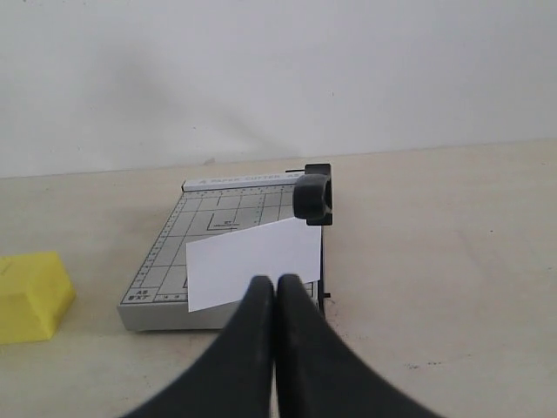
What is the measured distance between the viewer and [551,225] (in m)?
0.464

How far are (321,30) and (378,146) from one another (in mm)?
198

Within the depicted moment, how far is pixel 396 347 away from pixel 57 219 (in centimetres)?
50.9

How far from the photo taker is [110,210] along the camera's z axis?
63.1 cm

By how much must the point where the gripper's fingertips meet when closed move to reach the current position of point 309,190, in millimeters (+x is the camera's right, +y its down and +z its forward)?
(19, -32, 119)

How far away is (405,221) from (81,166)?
563 millimetres

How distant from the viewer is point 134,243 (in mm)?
543

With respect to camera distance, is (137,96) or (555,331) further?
(137,96)

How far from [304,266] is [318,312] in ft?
0.998

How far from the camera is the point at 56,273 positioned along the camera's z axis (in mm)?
430

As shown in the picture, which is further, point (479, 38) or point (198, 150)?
point (198, 150)

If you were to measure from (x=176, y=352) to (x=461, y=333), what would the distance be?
0.242 metres

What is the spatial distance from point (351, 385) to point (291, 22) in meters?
0.588

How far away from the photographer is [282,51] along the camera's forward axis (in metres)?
0.616

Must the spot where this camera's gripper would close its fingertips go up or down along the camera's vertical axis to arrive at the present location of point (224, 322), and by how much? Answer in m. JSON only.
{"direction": "down", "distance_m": 0.085}

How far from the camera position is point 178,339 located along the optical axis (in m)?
0.391

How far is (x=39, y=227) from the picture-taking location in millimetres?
614

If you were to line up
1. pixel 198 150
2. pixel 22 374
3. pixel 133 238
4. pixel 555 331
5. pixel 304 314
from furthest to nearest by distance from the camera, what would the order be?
pixel 198 150 > pixel 133 238 > pixel 22 374 > pixel 555 331 > pixel 304 314

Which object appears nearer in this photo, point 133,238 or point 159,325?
point 159,325

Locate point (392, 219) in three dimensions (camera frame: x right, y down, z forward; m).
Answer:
(0.138, 0.033, 0.514)

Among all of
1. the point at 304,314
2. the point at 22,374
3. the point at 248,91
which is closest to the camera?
the point at 304,314

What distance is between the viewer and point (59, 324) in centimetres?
42.9

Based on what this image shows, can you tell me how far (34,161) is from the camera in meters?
0.768

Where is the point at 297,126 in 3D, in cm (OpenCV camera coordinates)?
(3.2, -10.1, 67.4)

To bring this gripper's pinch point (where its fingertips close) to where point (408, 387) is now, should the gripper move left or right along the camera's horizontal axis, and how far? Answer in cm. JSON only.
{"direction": "right", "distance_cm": 9.8}

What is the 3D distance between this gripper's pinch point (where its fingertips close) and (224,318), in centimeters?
27.4

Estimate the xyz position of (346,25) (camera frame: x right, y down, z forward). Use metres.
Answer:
(0.095, -0.225, 0.588)
